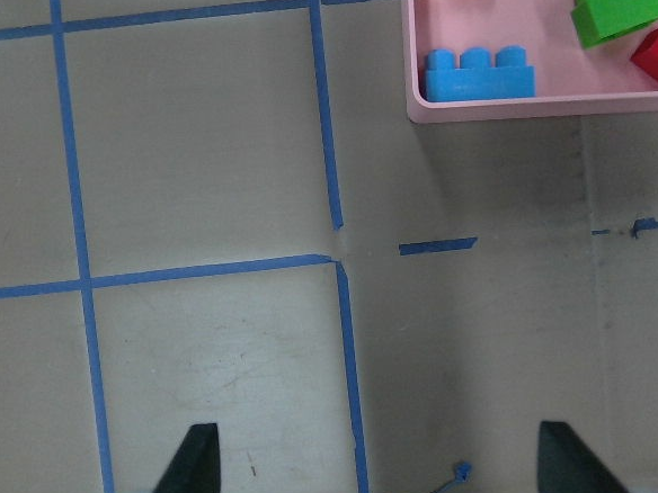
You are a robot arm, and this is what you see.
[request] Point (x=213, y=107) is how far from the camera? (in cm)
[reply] 48.7 cm.
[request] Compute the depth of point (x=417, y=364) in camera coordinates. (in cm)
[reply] 49.2 cm.
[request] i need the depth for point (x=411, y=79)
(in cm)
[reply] 39.1 cm.
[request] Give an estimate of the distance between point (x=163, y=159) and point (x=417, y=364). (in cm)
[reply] 30.5 cm.
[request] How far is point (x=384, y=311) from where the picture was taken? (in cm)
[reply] 49.0 cm.
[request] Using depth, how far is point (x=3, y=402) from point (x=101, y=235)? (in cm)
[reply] 18.4 cm.
